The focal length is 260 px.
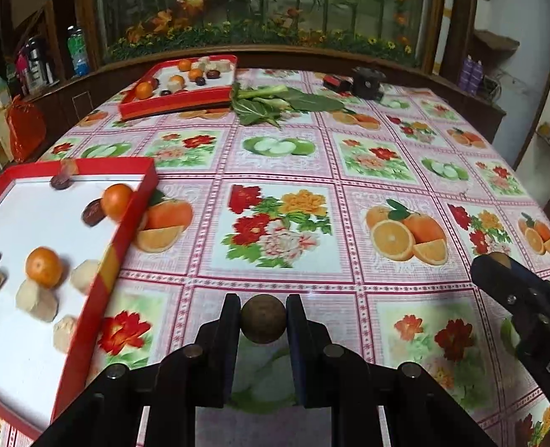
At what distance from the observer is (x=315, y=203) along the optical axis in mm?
237

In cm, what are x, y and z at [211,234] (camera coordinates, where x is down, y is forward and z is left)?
(0.9, 20.6, 5.2)

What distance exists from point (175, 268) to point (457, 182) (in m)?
0.355

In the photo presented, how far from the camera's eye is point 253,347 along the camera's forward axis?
0.475 feet

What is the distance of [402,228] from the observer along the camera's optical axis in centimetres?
22.4

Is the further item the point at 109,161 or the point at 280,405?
the point at 109,161

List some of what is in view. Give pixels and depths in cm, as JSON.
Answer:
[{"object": "small round brown fruit", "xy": [264, 324], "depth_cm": 10.5}]

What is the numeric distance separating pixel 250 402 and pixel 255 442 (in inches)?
0.98

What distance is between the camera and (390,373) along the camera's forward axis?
6.9 centimetres

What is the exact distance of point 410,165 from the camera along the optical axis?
0.997 ft

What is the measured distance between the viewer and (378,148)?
0.327 meters

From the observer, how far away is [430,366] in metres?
0.134

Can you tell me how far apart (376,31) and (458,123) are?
3.287ft

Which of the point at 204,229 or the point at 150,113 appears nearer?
the point at 204,229

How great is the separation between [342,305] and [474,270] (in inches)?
3.62

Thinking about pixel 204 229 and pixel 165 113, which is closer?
pixel 204 229

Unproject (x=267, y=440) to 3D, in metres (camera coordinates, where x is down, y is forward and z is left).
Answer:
(0.117, 0.105, 0.002)

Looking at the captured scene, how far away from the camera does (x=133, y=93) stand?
1.322 feet
